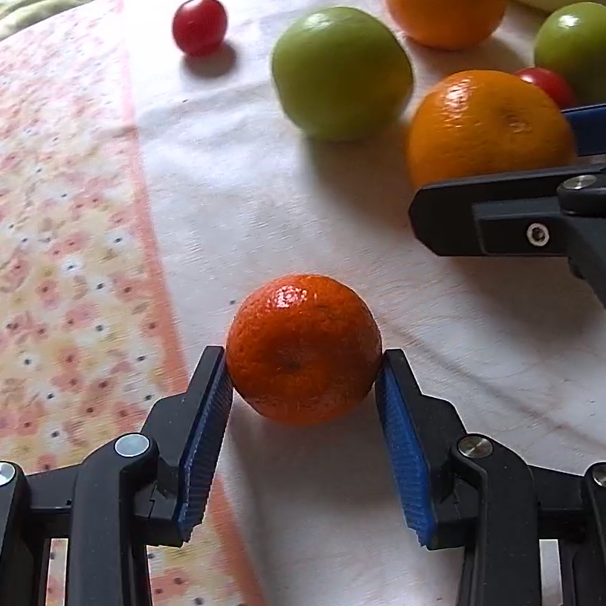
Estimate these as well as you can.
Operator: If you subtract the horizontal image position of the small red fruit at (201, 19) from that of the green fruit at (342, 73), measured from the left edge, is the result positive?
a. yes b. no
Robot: a
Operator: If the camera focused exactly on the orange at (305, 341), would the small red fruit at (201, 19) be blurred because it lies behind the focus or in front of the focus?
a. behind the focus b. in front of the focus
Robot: a
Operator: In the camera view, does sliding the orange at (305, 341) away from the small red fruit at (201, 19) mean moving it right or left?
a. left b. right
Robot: b
